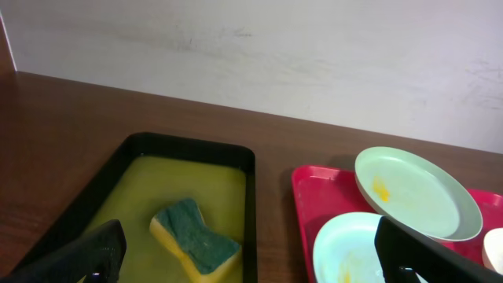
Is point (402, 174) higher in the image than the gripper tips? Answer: yes
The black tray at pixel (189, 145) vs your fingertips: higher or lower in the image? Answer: higher
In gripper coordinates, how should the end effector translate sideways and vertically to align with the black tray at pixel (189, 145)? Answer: 9.7 cm to the left / 10.5 cm down
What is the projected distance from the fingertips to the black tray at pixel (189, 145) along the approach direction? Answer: 27.8 cm
